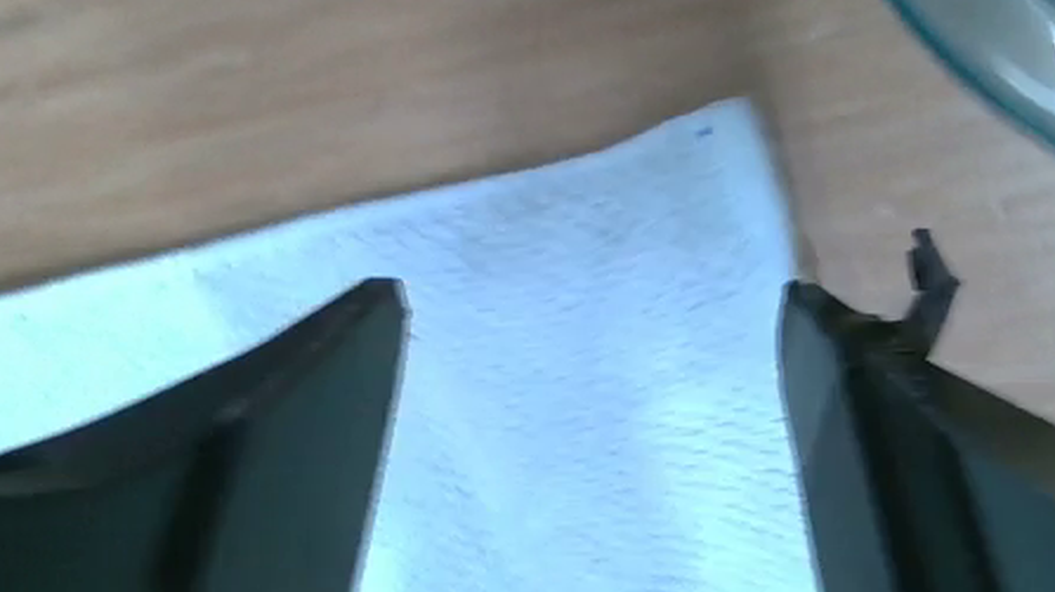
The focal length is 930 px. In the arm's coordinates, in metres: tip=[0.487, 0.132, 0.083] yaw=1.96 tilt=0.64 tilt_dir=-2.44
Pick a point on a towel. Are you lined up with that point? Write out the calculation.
Towel: at (586, 586)
Spot straight below the gripper: (653, 197)
Offset right in the picture ≈ -0.016 m
Offset up in the picture ≈ -0.111 m
Picture right, in the arm's axes = (cos(yaw), sin(yaw)) = (cos(1.96), sin(1.96)) = (-0.379, 0.925)
Picture up, in the arm's axes = (-sin(yaw), cos(yaw)) = (-0.925, -0.379)
Move = offset right × picture right + offset up × picture up = -0.016 × (-0.379, 0.925) + (-0.111) × (-0.925, -0.379) = (0.109, 0.027) m
New position = tip + move = (0.487, 0.132) + (0.109, 0.027) = (0.596, 0.159) m
Length of the move = √(0.109² + 0.027²) = 0.112 m
Lined up (within 0.02 m)? 0.112 ≥ 0.02, so no
